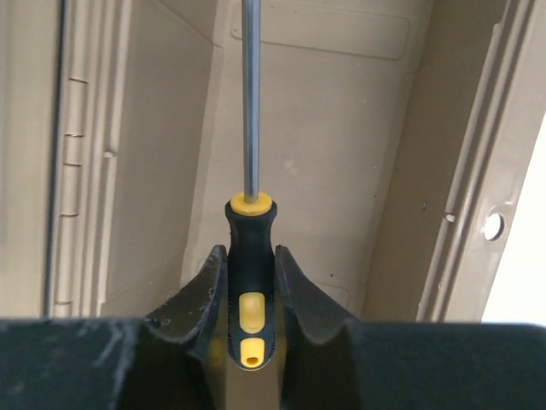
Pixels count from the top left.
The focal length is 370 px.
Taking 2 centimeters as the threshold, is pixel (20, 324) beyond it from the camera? Yes.
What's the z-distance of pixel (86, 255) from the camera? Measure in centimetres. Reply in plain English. It's about 22.8 centimeters away.
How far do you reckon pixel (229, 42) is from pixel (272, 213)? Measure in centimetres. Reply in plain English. Looks like 28.2 centimeters.
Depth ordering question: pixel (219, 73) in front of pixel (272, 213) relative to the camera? No.
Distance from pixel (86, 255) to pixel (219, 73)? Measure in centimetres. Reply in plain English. ~21.8 centimeters
